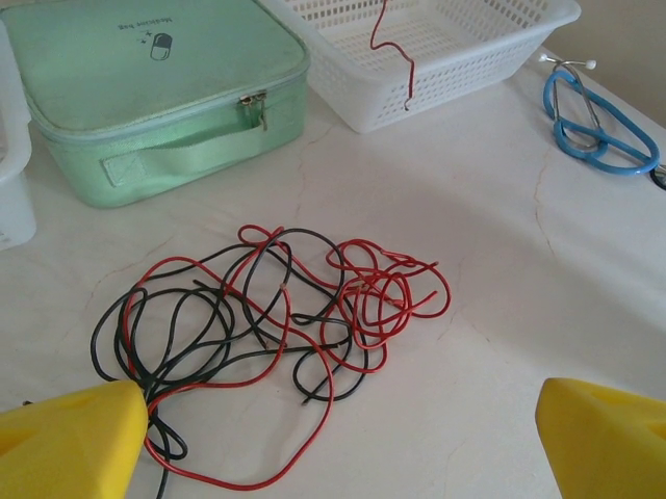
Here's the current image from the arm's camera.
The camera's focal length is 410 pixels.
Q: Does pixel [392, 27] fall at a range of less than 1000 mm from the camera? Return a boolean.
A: True
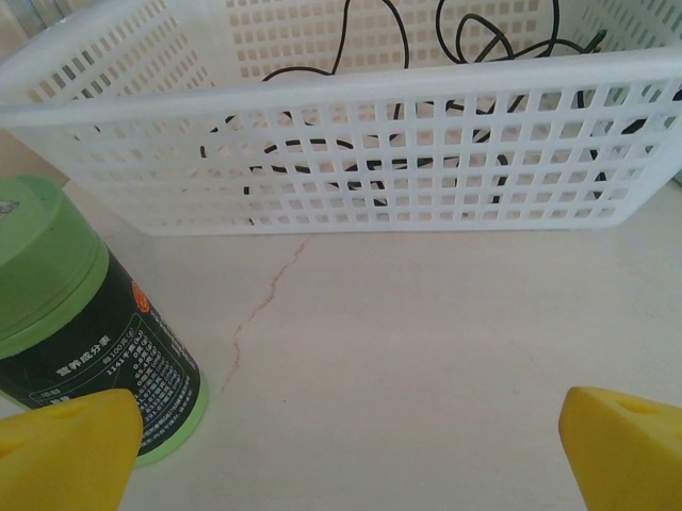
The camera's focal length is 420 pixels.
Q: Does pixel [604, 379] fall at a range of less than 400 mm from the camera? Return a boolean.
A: True
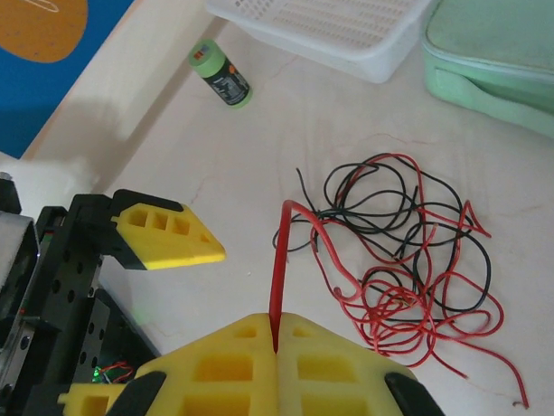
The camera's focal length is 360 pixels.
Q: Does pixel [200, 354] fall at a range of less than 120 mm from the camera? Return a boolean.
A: True
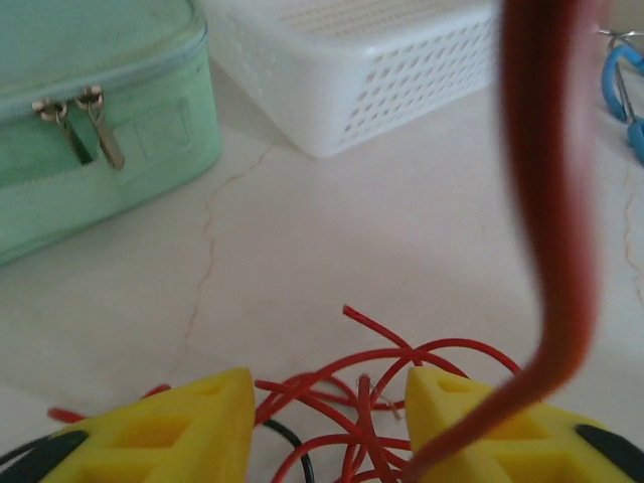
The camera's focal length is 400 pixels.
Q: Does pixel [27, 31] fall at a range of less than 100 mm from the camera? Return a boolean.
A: False
